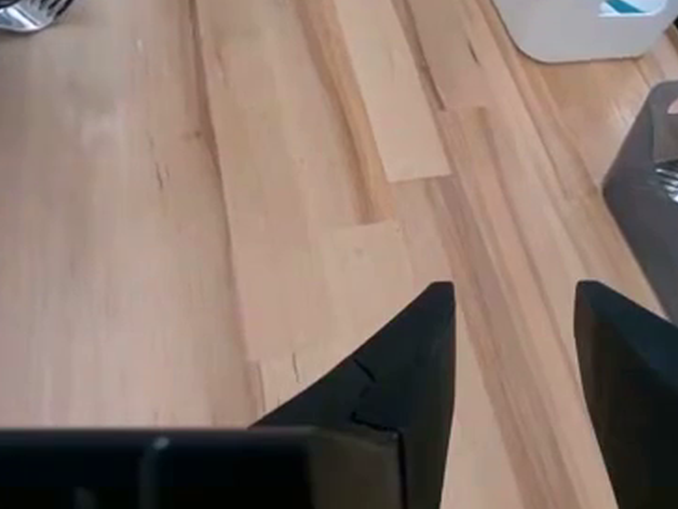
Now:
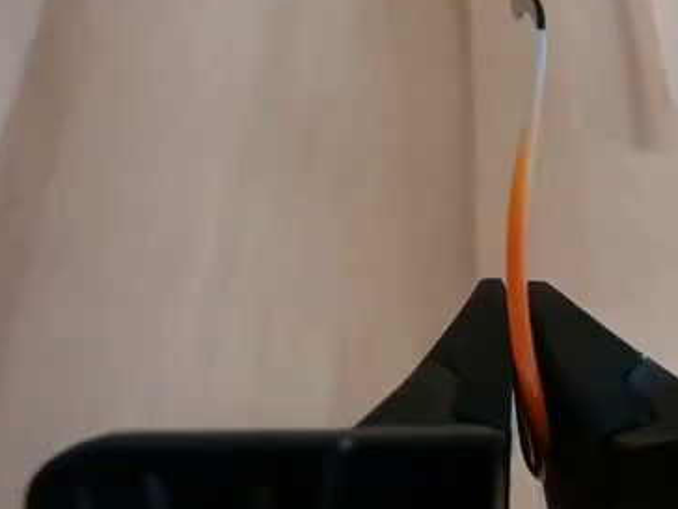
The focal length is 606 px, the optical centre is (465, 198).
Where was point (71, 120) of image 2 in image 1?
out of view
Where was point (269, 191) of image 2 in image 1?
[87, 338]
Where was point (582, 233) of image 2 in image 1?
[324, 297]
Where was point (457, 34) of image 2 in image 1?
[212, 187]
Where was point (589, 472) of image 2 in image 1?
on the gripper
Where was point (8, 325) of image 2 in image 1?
out of view
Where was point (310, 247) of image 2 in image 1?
[122, 366]
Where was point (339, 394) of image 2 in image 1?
hidden
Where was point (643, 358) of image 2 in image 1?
on the gripper
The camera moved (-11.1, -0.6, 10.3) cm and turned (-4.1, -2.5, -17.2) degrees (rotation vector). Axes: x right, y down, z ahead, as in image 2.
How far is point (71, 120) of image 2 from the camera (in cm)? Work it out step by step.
In image 1: out of view, so can't triangulate
Estimated depth ≈ 17.0 cm
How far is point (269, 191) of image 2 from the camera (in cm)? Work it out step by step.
In image 1: (87, 338)
Lens distortion: small
Corrected for the turn = (87, 338) rotated by (4.1, 2.5, 17.2) degrees = (108, 181)
Disparity in x = 108 - 269 = -161 px
Pixels from centre = 108 - 465 = -357 px
Depth = (focal length * move right - pixels from centre * move ahead) / disparity = (606 * (-11.1) - (-357) * 10.3) / (-161) = (-6726.6 - (-3677.1)) / (-161) = -3049.5 / (-161) = 18.9 cm
